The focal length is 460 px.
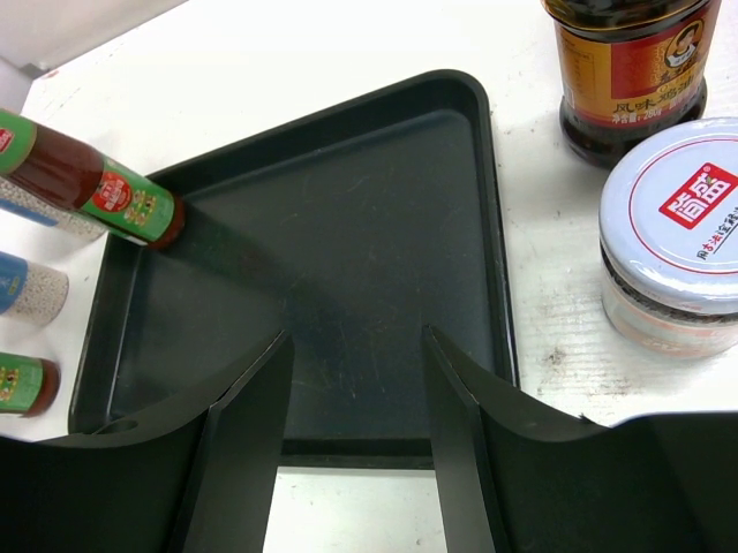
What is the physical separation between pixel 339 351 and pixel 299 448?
6.3cm

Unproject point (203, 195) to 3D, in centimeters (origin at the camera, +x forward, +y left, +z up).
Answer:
(39.7, 14.7, 7.5)

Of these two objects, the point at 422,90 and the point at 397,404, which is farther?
the point at 422,90

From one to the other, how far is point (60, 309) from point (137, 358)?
0.469 feet

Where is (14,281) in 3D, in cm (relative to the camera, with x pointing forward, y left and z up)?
(40.9, 32.6, -0.1)

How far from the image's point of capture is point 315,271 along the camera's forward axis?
1.031 ft

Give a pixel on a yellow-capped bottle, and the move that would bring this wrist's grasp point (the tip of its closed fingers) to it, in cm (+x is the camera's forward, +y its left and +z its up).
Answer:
[110, 194], offset (17.4, 18.2, 8.1)

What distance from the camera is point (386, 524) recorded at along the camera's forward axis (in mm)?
241

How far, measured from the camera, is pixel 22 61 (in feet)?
2.287

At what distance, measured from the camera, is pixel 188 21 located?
0.516 m

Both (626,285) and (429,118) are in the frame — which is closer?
(626,285)

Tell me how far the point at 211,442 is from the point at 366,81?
333 millimetres

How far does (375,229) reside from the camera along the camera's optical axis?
0.302 m

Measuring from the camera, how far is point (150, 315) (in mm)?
380

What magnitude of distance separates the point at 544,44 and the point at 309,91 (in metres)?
0.186

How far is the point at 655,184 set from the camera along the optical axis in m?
0.142

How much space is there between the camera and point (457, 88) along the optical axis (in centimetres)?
28.8

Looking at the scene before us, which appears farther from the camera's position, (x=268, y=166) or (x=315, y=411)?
(x=268, y=166)
